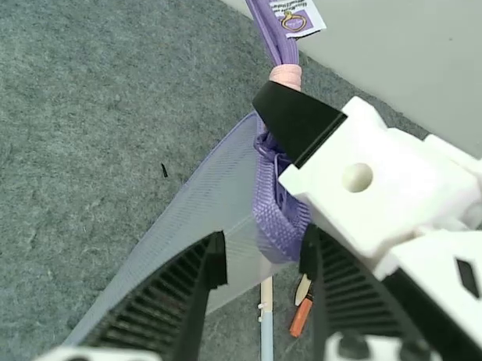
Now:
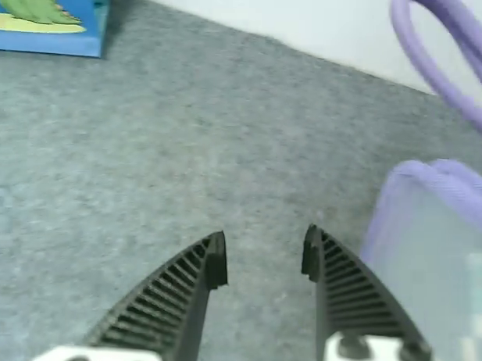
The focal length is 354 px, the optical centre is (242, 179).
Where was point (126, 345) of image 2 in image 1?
on the gripper
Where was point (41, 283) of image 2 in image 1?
out of view
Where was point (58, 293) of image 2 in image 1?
out of view
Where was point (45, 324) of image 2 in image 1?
out of view
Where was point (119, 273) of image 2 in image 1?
out of view
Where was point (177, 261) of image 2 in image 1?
on the gripper
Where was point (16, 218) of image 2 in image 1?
out of view
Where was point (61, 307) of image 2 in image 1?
out of view
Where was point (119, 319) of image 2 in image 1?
on the gripper
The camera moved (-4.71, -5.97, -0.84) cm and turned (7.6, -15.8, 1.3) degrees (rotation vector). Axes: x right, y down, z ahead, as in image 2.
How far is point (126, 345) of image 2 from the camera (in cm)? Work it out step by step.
Same point in image 1: it moves with the camera, so can't triangulate
Estimated depth ≈ 7.8 cm
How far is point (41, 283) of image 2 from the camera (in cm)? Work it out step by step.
Same point in image 1: out of view, so can't triangulate
Estimated depth ≈ 30.2 cm
